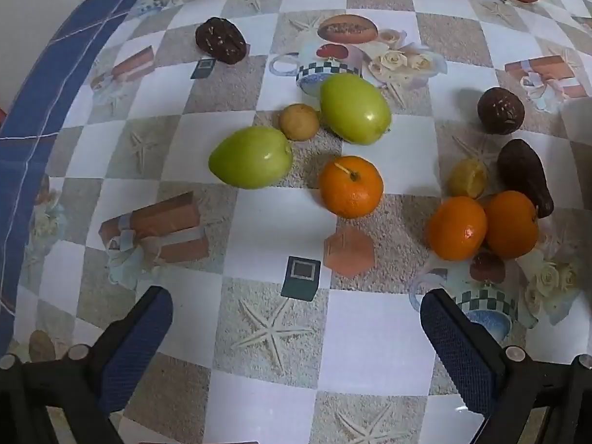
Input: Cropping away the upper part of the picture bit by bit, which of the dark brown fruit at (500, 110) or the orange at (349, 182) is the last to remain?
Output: the orange
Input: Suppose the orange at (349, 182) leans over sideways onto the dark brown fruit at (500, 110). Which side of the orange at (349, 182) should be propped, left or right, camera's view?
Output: right
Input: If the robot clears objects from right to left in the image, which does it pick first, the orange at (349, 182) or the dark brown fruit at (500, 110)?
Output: the dark brown fruit
